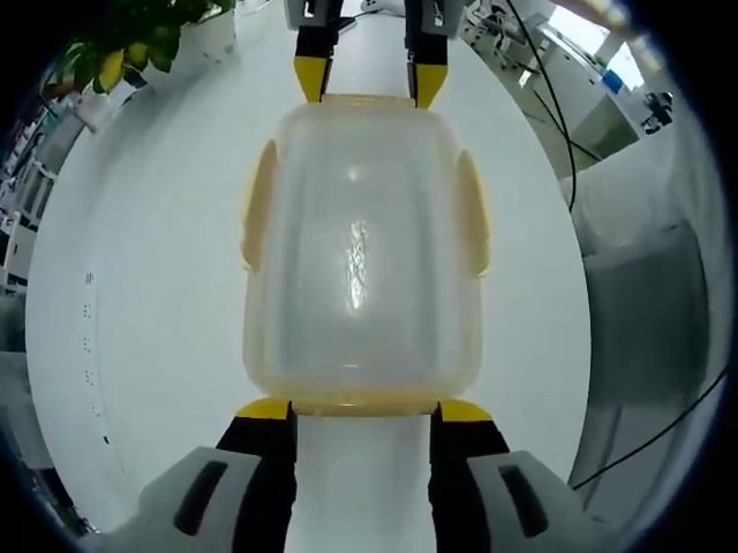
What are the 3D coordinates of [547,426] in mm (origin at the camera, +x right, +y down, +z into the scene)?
(180, 140, 159)

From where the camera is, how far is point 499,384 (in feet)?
0.544

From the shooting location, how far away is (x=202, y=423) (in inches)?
5.67

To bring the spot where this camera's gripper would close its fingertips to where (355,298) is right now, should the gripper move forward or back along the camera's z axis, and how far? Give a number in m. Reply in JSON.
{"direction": "forward", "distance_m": 0.036}

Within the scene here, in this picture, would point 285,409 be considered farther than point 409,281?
No

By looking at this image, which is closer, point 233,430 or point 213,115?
point 233,430

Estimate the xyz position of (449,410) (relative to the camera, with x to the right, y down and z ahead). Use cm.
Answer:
(3.5, 5.2, 8.8)

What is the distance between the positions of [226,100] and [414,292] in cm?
32.9

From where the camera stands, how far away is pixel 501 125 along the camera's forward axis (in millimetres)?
225

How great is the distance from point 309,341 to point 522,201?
23.9 centimetres

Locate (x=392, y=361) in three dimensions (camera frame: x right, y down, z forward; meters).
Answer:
(0.018, 0.049, 0.153)

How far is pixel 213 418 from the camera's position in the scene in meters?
0.146

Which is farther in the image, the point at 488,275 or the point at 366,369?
the point at 488,275

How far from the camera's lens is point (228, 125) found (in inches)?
7.87

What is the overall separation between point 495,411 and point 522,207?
194 mm

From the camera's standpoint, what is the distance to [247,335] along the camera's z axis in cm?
16.2

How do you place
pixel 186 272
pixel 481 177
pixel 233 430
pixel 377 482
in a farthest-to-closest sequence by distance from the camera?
pixel 481 177 → pixel 186 272 → pixel 377 482 → pixel 233 430

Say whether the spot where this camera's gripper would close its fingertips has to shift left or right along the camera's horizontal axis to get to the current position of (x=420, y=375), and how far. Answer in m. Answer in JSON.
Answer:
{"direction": "right", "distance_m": 0.040}

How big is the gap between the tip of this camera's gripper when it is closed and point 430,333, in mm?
61

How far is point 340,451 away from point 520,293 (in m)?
0.195

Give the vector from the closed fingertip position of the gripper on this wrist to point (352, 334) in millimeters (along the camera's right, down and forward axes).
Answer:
(-6, -19, 31)

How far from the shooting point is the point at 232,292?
167 millimetres

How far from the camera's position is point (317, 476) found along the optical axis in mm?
143

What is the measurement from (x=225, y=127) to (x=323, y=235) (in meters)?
0.196

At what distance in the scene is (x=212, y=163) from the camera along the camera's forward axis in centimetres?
18.9

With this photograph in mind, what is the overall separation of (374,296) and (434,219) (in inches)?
3.07

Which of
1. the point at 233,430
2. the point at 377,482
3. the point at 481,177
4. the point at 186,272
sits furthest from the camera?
the point at 481,177
